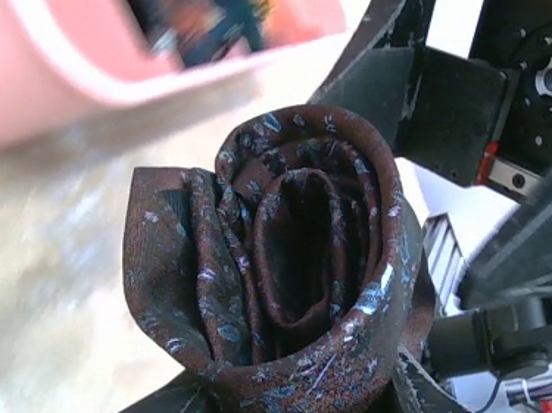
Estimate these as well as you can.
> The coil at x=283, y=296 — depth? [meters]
0.116 m
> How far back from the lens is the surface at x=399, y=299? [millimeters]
103 mm
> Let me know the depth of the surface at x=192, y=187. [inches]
5.2 in
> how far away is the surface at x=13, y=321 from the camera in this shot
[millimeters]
228 mm
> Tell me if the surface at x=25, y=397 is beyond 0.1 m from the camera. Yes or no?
yes
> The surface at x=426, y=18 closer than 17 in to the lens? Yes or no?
yes
